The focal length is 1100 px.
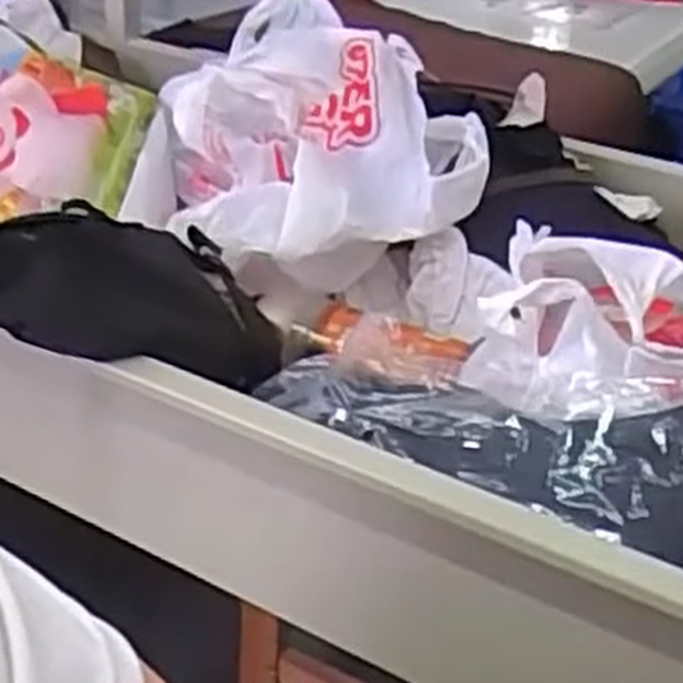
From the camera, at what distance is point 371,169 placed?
0.85 m

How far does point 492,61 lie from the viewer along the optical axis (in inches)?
60.15

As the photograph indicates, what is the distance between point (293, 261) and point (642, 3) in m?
1.06

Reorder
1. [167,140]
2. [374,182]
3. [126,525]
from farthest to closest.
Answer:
[167,140], [374,182], [126,525]

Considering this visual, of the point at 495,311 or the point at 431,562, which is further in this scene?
the point at 495,311

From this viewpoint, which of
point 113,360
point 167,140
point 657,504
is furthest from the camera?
point 167,140

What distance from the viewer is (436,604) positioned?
24.94 inches

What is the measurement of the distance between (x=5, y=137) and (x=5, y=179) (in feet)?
0.12

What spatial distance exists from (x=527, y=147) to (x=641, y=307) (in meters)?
0.28

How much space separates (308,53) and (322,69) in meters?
0.03

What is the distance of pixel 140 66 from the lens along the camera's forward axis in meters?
1.24

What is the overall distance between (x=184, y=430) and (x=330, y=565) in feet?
0.39

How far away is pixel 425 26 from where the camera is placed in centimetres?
154.5

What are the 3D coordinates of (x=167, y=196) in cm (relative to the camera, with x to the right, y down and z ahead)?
(-15.5, -12.9, 98.0)

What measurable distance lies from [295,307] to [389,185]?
0.395 feet

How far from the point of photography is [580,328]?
0.70 meters

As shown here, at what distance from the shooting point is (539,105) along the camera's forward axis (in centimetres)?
102.3

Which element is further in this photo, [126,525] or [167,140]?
[167,140]

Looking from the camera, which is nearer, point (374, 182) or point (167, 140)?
point (374, 182)

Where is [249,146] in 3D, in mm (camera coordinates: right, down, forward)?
(-78, -166, 932)

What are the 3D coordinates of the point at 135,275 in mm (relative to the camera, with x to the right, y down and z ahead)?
(-134, -43, 721)

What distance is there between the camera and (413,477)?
1.959ft

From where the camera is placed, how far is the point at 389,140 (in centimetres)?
84.5
